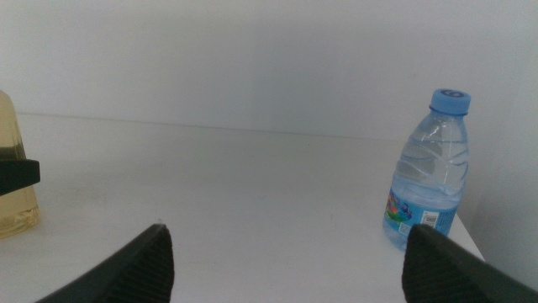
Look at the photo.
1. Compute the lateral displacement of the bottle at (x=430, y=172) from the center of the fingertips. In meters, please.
right by 0.144 m
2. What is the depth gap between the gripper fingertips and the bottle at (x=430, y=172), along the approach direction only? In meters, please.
0.228 m
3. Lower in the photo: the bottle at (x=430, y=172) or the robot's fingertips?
the robot's fingertips
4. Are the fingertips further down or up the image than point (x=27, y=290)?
up
